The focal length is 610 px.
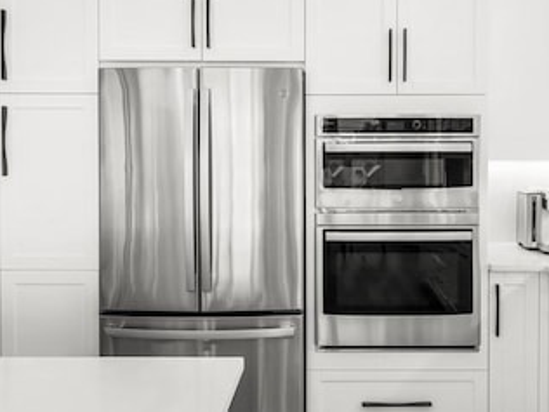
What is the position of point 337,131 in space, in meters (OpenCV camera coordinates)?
(0.27, -0.32, 2.58)

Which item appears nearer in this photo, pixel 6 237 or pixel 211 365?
pixel 211 365

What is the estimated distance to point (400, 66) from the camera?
8.35 ft

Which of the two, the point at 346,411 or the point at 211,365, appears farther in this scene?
the point at 346,411

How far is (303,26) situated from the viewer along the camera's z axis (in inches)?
101

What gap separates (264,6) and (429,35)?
718 millimetres

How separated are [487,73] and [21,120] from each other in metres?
2.00

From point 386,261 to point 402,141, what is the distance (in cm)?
52

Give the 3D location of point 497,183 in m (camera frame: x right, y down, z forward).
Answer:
(1.18, -0.12, 3.12)

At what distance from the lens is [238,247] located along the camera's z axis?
261cm

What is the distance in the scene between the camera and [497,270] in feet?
8.44

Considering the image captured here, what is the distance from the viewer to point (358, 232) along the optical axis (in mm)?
2591

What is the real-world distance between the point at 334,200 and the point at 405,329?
63 cm

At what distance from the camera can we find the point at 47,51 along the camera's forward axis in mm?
2674

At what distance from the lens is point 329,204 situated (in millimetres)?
2603

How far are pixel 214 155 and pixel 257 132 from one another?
0.67 ft

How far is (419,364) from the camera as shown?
2.64 m

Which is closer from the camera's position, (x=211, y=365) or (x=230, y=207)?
(x=211, y=365)

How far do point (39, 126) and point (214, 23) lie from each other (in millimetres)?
863

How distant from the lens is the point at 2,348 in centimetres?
280

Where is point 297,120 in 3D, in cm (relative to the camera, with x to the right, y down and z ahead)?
(10, -36, 255)
